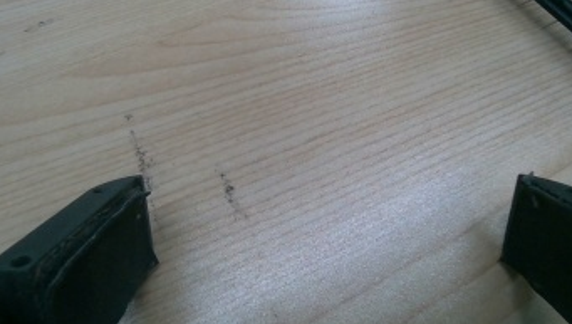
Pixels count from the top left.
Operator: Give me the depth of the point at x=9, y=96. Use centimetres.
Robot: 12.5 centimetres
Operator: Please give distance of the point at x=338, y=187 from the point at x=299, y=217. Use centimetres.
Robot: 1.5 centimetres
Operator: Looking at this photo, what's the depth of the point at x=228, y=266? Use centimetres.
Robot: 9.6 centimetres
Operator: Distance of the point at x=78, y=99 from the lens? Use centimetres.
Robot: 12.3 centimetres
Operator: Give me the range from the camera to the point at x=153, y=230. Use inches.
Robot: 4.0 inches
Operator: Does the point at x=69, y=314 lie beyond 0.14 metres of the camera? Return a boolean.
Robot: false
